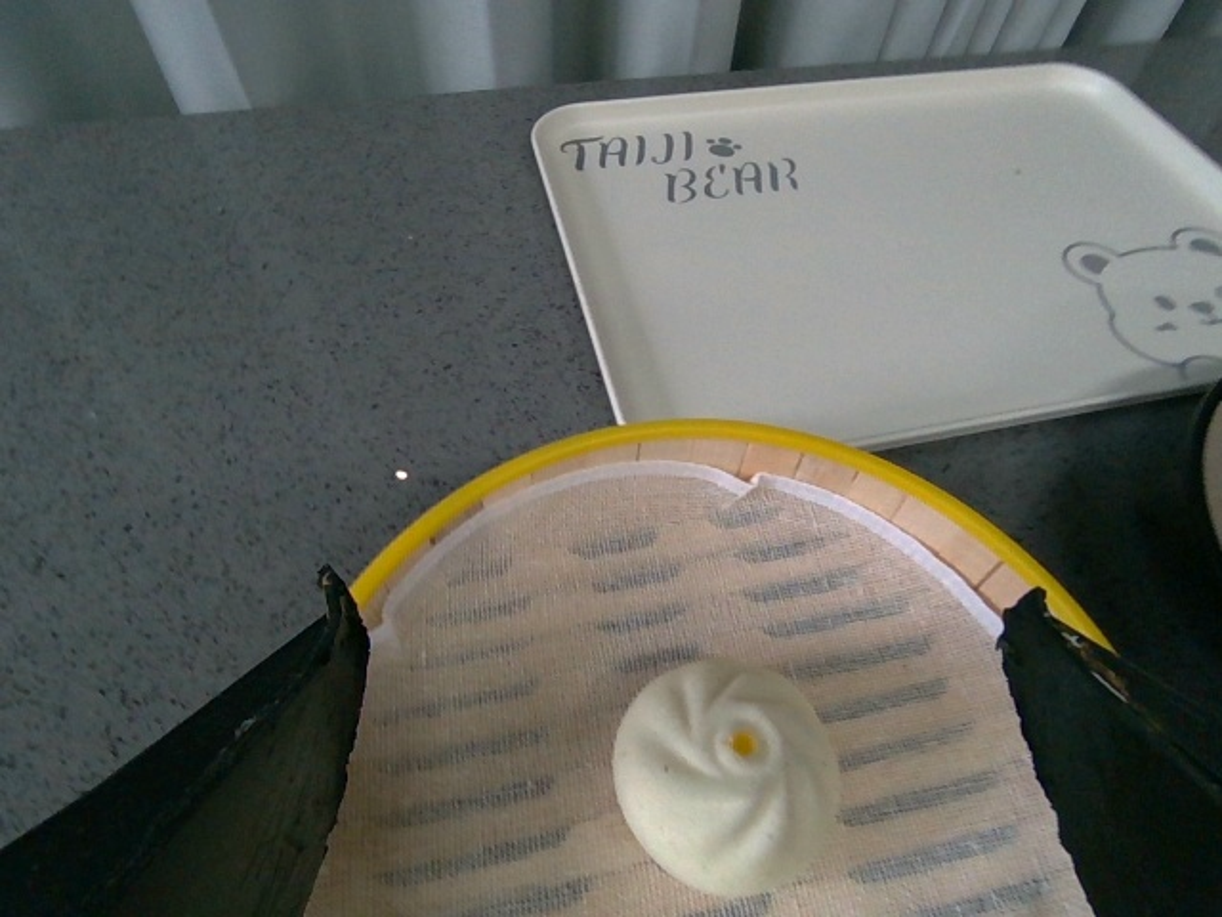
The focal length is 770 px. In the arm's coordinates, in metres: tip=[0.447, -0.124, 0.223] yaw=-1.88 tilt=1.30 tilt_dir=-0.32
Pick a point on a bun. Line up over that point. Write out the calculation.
Bun: pixel (726, 774)
Where the gripper would land: (624, 897)
Offset right in the image ≈ 0.022 m
Offset up in the image ≈ 0.016 m
Image right, in the arm's axes = (cos(yaw), sin(yaw)) = (cos(-1.88), sin(-1.88)) = (-0.304, -0.953)
Image up, in the arm's axes = (-sin(yaw), cos(yaw)) = (0.953, -0.304)
Move = offset right × image right + offset up × image up = 0.022 × (-0.304, -0.953) + 0.016 × (0.953, -0.304) = (0.009, -0.026) m
Goal = tip + move = (0.447, -0.124) + (0.009, -0.026) = (0.456, -0.150) m
Distance to move = √(0.009² + (-0.026)²) = 0.028 m
Lined up to begin with (within 0.02 m)? 0.028 ≥ 0.02, so no
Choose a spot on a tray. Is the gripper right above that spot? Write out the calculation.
Tray: pixel (860, 251)
Where the gripper would land: (624, 897)
Offset right in the image ≈ 0.125 m
Offset up in the image ≈ 0.301 m
Image right, in the arm's axes = (cos(yaw), sin(yaw)) = (cos(-1.88), sin(-1.88)) = (-0.304, -0.953)
Image up, in the arm's axes = (-sin(yaw), cos(yaw)) = (0.953, -0.304)
Move = offset right × image right + offset up × image up = 0.125 × (-0.304, -0.953) + 0.301 × (0.953, -0.304) = (0.249, -0.211) m
Goal = tip + move = (0.447, -0.124) + (0.249, -0.211) = (0.696, -0.335) m
Distance to move = √(0.249² + (-0.211)²) = 0.326 m
Lined up (within 0.02 m)? 0.326 ≥ 0.02, so no
